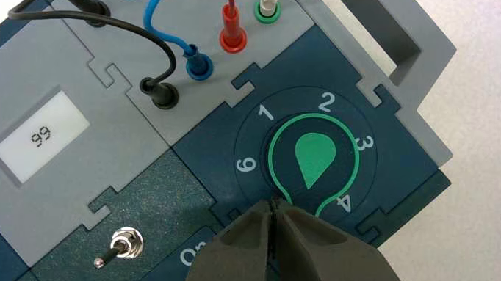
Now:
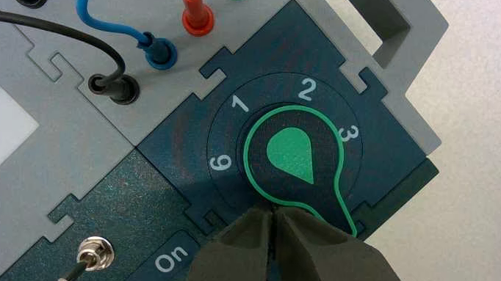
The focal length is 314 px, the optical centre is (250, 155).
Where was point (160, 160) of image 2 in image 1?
[192, 159]
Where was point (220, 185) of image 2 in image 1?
[244, 185]
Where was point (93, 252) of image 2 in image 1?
[126, 240]
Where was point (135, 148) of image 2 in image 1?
[170, 148]
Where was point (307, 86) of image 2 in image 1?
[326, 99]
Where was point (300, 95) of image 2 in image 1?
[320, 106]
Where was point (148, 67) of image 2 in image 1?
[188, 77]
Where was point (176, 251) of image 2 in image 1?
[200, 245]
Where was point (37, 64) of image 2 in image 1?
[94, 73]
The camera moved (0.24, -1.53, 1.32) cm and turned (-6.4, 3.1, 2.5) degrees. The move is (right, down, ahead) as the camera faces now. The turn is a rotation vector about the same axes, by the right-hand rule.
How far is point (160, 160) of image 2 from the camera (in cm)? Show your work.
Same point in image 1: (192, 159)
Lens distortion: small
Without the rotation = (192, 159) rotated by (6.4, -3.1, -2.5) degrees = (173, 127)
Disparity in y = 127 - 160 = -33 px
Pixels from centre = 127 - 155 = -28 px
Depth = (focal length * move down - pixels from centre * move ahead) / disparity = (314 * (-1.53) - (-28) * 1.32) / (-33) = (-480.42 - (-36.96)) / (-33) = -443.46 / (-33) = 13.4 cm
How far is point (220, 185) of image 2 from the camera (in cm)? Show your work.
Same point in image 1: (244, 185)
Lens distortion: small
Without the rotation = (244, 185) rotated by (6.4, -3.1, -2.5) degrees = (228, 150)
Disparity in y = 150 - 185 = -35 px
Pixels from centre = 150 - 155 = -5 px
Depth = (focal length * move down - pixels from centre * move ahead) / disparity = (314 * (-1.53) - (-5) * 1.32) / (-35) = (-480.42 - (-6.6)) / (-35) = -473.82 / (-35) = 13.5 cm
